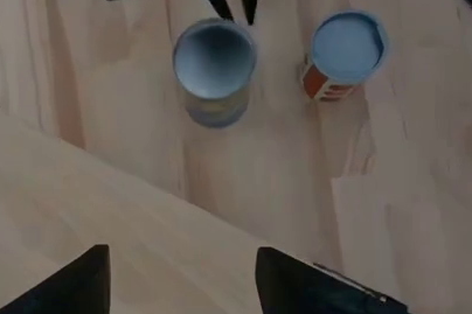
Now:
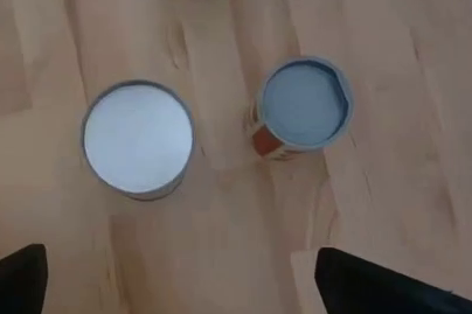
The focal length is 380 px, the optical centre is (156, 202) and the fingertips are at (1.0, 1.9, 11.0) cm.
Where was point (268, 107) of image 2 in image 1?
[316, 50]
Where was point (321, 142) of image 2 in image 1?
[361, 76]
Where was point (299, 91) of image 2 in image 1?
[344, 37]
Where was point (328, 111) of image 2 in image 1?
[367, 53]
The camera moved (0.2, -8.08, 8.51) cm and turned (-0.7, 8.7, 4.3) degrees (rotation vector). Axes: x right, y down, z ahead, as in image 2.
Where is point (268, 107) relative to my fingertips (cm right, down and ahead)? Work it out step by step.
Same point in image 1: (316, 50)
Lens distortion: small
Without the rotation = (316, 50) rotated by (0.7, -8.7, -4.3) degrees = (241, 43)
Parallax in y = 43 - 107 = -64 px
Pixels from centre = 43 - 202 = -159 px
Depth = (focal length × move down - pixels from centre × move ahead) / parallax = (380 × (-8.08) - (-159) × 8.51) / (-64) = (-3070.4 - (-1353.09)) / (-64) = -1717.31 / (-64) = 26.8 cm
Right of the camera = (x - centre x) × depth / focal length = (268 - 156) × 26.8 / 380 = 7.9 cm
Down from the camera = (y - centre y) × depth / focal length = (107 - 202) × 26.8 / 380 = -6.7 cm
From the fingertips = (right, down, depth) - fingertips = (7.9, -6.7, 26.8) - (1.0, 1.9, 11.0) = (6.9, -8.6, 15.8) cm
If I closed now, would that point be between the fingertips? no
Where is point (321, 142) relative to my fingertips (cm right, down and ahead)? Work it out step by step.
Same point in image 1: (361, 76)
Lens distortion: small
Without the rotation = (361, 76) rotated by (0.7, -8.7, -4.3) degrees = (283, 67)
Parallax in y = 67 - 142 = -75 px
Pixels from centre = 67 - 202 = -135 px
Depth = (focal length × move down - pixels from centre × move ahead) / parallax = (380 × (-8.08) - (-135) × 8.51) / (-75) = (-3070.4 - (-1148.85)) / (-75) = -1921.55 / (-75) = 25.6 cm
Right of the camera = (x - centre x) × depth / focal length = (321 - 156) × 25.6 / 380 = 11.1 cm
Down from the camera = (y - centre y) × depth / focal length = (142 - 202) × 25.6 / 380 = -4.0 cm
From the fingertips = (right, down, depth) - fingertips = (11.1, -4.0, 25.6) - (1.0, 1.9, 11.0) = (10.1, -5.9, 14.6) cm
If I closed now, would that point be between the fingertips? no
